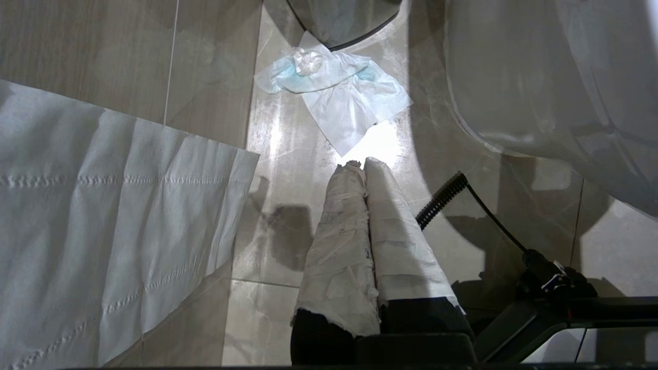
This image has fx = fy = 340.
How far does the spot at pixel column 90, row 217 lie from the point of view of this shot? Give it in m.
About 0.109 m.

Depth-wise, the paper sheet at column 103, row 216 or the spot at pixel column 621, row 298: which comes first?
That's the paper sheet at column 103, row 216.

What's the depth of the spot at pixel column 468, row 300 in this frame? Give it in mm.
Looks like 616 mm.

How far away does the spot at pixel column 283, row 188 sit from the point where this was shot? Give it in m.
About 0.595 m from the camera.

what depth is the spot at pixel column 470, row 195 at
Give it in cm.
Approximately 61.3 cm.

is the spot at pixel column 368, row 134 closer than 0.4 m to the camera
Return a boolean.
False

